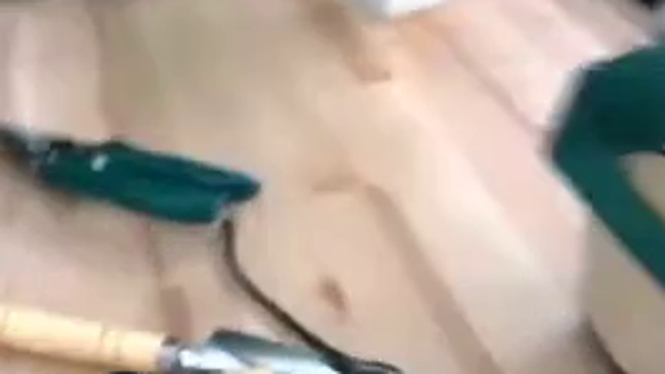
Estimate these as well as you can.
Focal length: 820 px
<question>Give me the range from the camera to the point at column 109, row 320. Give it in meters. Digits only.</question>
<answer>0.326</answer>
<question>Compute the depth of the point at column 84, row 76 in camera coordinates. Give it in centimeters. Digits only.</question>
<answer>49.0</answer>
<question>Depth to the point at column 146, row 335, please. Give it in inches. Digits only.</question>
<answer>11.9</answer>
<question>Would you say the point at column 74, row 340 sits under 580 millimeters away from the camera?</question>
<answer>Yes.</answer>
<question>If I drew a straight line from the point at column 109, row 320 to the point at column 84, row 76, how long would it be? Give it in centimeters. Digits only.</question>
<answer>21.4</answer>
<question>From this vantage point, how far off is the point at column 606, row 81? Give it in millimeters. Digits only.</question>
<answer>213</answer>
